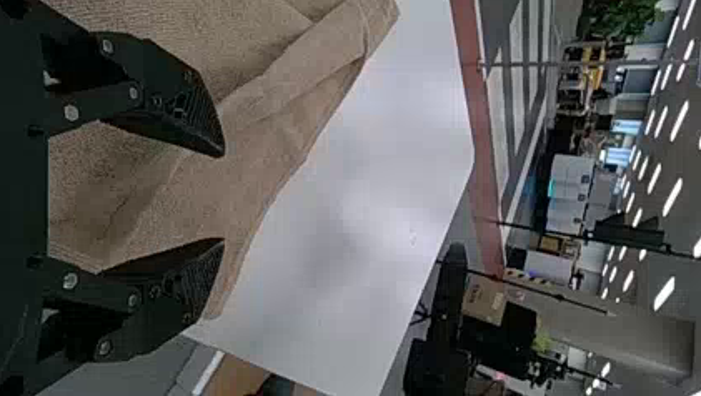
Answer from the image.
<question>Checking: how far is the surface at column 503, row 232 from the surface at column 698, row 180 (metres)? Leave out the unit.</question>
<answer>3.72</answer>
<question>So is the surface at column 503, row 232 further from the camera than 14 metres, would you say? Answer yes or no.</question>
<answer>No.</answer>
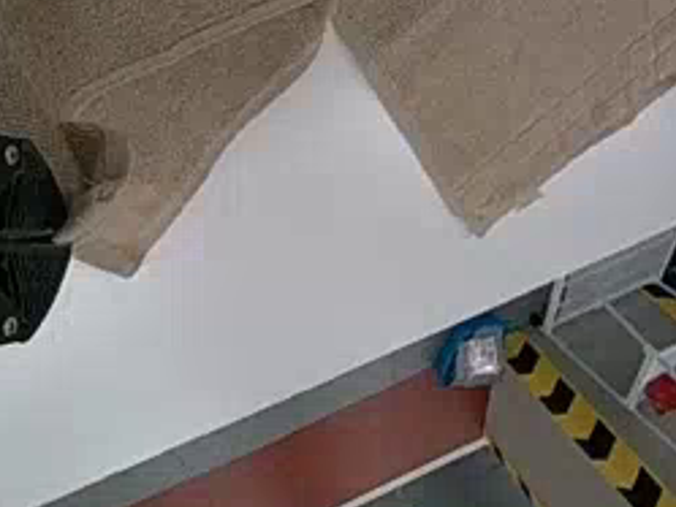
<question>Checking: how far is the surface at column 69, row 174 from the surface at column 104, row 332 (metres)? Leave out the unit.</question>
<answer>0.13</answer>
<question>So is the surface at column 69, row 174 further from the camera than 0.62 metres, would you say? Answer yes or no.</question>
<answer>No.</answer>
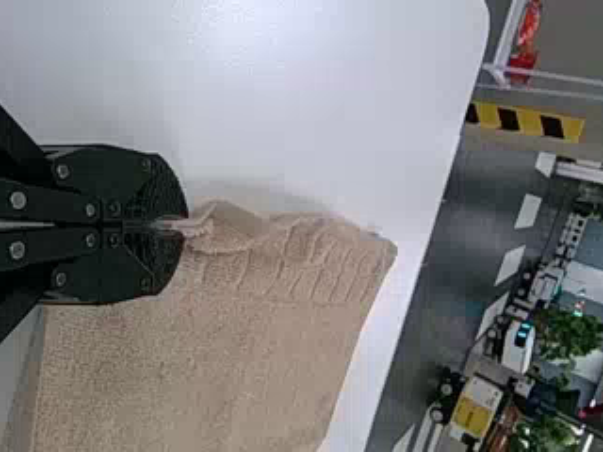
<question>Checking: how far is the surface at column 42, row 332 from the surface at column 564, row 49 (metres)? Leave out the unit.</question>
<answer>2.14</answer>
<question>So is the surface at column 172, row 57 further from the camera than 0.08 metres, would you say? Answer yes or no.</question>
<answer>Yes.</answer>
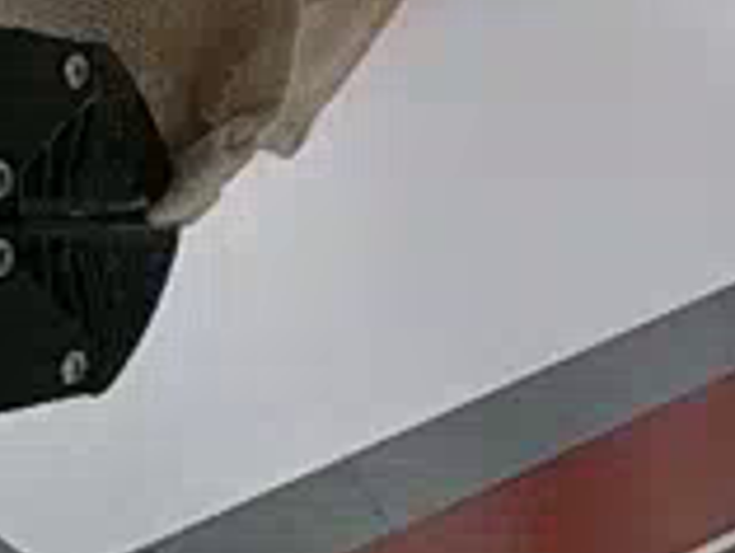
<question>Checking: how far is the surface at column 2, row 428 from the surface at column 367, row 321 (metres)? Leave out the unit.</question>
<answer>0.17</answer>
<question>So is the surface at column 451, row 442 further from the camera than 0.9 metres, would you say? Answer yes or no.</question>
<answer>Yes.</answer>
